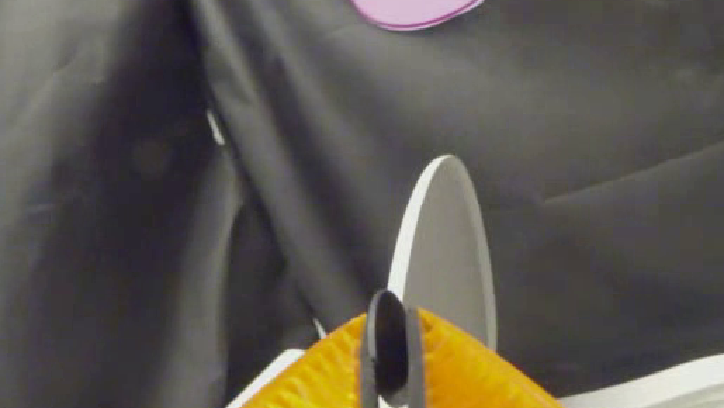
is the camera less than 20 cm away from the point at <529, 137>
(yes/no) no
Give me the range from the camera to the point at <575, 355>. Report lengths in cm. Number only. 61.2
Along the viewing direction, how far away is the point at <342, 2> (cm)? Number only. 56.5
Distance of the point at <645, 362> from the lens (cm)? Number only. 57.1
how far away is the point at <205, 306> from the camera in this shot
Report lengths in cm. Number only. 54.4
